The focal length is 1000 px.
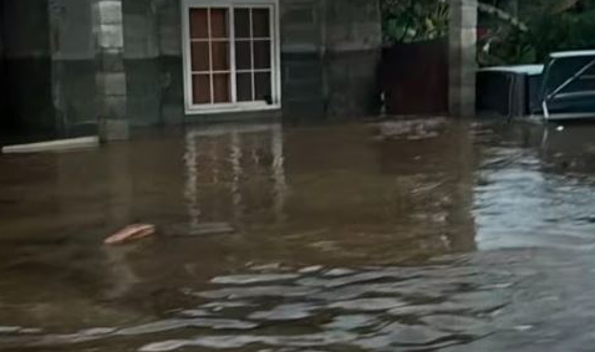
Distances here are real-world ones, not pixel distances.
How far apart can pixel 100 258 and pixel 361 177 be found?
4144mm

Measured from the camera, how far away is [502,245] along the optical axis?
20.9ft

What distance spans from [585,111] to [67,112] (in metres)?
8.01

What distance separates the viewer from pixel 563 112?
15801 millimetres

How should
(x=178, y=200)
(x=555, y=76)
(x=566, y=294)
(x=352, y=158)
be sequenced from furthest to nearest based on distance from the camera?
(x=555, y=76) > (x=352, y=158) > (x=178, y=200) > (x=566, y=294)

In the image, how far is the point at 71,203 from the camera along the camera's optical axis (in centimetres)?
848

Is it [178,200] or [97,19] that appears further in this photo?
[97,19]

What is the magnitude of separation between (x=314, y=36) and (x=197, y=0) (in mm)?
2546

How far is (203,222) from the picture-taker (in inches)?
293

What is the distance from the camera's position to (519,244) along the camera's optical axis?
251 inches

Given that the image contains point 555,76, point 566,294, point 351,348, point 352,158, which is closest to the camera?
point 351,348

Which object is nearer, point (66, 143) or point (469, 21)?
point (66, 143)

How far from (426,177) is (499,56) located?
12.5 m

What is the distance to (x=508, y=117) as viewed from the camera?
16708 millimetres

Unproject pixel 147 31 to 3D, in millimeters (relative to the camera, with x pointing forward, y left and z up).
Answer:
(15632, 2359, 2269)

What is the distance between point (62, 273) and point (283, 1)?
12082 mm

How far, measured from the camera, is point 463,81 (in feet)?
56.6

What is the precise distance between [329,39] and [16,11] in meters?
5.54

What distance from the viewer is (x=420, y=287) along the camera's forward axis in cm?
531

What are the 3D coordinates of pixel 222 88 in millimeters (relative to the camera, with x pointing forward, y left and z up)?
(16716, 1266, 1461)

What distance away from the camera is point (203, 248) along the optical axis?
6.48m

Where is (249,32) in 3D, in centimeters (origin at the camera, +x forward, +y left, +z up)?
(1700, 82, 243)
